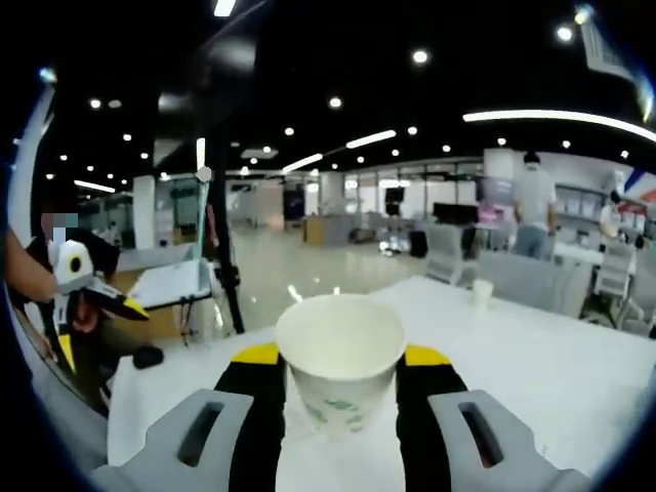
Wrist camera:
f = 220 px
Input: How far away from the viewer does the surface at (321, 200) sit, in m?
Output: 5.776
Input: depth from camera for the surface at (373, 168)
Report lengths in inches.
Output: 220.8
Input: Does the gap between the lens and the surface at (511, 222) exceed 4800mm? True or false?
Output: False.
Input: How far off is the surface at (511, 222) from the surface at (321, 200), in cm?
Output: 466.0
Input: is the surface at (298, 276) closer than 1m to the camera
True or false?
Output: False.
